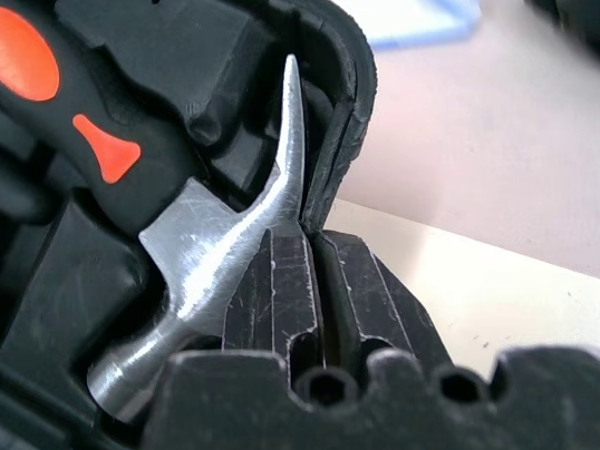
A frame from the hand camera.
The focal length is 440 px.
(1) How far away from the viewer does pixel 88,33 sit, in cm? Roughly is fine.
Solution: 13cm.
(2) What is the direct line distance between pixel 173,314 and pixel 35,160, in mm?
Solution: 73mm.
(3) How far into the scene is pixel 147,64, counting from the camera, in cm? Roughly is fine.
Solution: 13cm.
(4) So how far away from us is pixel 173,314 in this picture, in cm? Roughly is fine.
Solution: 12cm.
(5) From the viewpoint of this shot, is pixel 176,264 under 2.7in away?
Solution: No.
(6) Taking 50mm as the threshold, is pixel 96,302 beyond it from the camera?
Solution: Yes.
